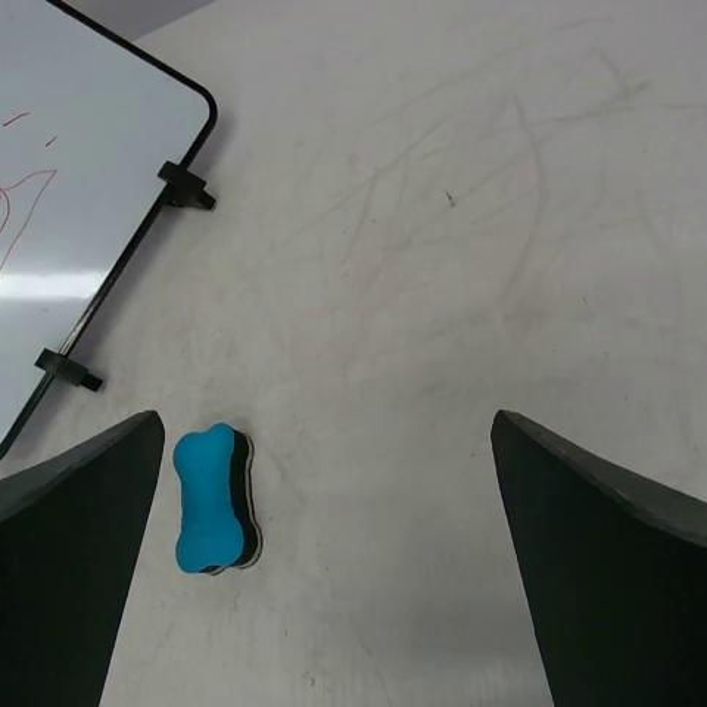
### Please say whether the blue eraser at x=218, y=538 lies to the right of the robot's hand. Reply YES or NO.
NO

### Relative to the gripper, is the board at x=19, y=131 on the left? Reply YES or NO.
YES

